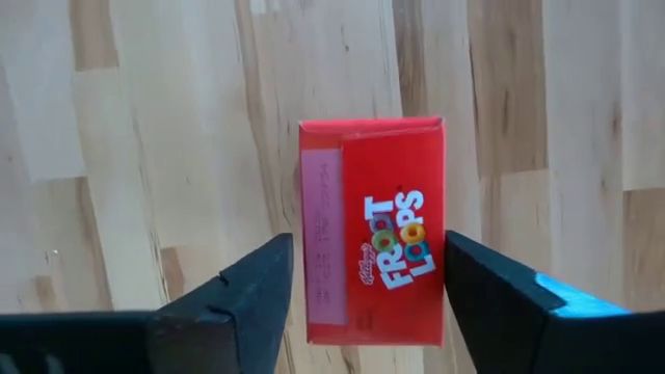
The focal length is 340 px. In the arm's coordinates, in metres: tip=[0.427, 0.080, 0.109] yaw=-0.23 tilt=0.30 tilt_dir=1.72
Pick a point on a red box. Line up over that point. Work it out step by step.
Red box: pixel (371, 229)
Where the gripper would land: (370, 244)
Error right in the image ≈ 0.000 m
Error up in the image ≈ 0.007 m
Image right, in the arm's axes = (cos(yaw), sin(yaw)) = (cos(-0.23), sin(-0.23)) = (0.974, -0.228)
Image up, in the arm's axes = (-sin(yaw), cos(yaw)) = (0.228, 0.974)
Move = error right × image right + error up × image up = 0.000 × (0.974, -0.228) + 0.007 × (0.228, 0.974) = (0.002, 0.007) m
Target = tip + move = (0.427, 0.080) + (0.002, 0.007) = (0.429, 0.087) m
Length of the move = √(0.002² + 0.007²) = 0.007 m
Lined up before the move (within 0.02 m)? 0.007 < 0.02, so yes
